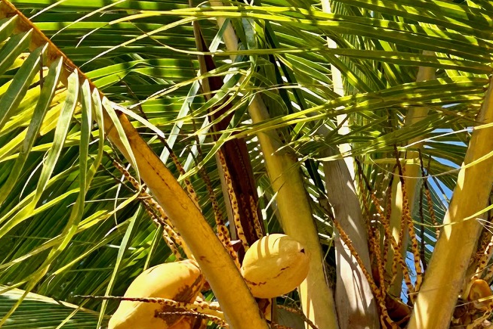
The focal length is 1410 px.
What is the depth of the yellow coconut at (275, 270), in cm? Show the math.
Edge pixels: (240, 266), (310, 266)
Real span ≈ 11.4 cm
Span in pixels = 310 - 240 = 70 px
Distance = focal length · real span / span in pixels = 1410 · 11.4 / 70 = 229.6 cm
